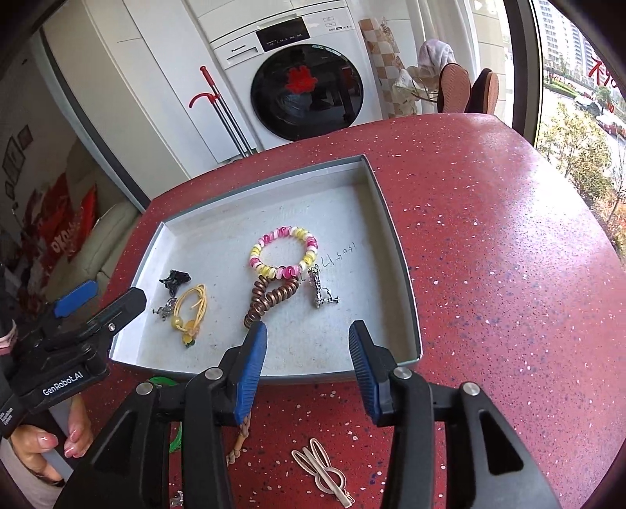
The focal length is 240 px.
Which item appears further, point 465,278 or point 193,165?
point 193,165

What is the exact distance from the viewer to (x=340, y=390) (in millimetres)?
144

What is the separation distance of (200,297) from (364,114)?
1.09 meters

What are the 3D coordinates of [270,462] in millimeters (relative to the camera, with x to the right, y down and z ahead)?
(-24, 135, 125)

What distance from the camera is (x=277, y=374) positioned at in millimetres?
162

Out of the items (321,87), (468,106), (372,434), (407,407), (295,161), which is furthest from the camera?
(321,87)

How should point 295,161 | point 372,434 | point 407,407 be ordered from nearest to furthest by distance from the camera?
point 407,407
point 372,434
point 295,161

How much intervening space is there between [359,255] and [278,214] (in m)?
0.11

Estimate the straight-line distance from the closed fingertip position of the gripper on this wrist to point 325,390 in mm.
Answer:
51

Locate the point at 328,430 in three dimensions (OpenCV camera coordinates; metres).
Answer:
(0.015, 0.106, 0.130)

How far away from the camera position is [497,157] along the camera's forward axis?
21.4 centimetres

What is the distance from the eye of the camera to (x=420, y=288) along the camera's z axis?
0.548 ft

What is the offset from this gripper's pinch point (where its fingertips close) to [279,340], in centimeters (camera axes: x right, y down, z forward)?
(-2.2, 1.9, 4.7)

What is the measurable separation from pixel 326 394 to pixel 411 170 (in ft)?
0.81

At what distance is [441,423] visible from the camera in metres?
0.11

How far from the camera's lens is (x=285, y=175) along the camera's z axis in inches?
9.97

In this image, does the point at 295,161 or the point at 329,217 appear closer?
the point at 329,217

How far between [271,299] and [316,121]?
3.437 feet

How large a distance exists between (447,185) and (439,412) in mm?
231

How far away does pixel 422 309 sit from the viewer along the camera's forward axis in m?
0.16

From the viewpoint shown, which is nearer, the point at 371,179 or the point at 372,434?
the point at 372,434

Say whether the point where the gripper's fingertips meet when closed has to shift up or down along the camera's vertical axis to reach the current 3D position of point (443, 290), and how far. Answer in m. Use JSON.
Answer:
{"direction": "up", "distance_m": 0.019}

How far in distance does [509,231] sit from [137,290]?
0.31m

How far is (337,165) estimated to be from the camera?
24.0 cm

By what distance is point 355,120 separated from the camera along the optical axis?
0.95 m

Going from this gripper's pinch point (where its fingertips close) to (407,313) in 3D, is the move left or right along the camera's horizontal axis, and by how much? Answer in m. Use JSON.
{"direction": "right", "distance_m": 0.061}

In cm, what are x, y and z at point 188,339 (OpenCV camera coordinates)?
(-10.9, 6.6, 19.7)
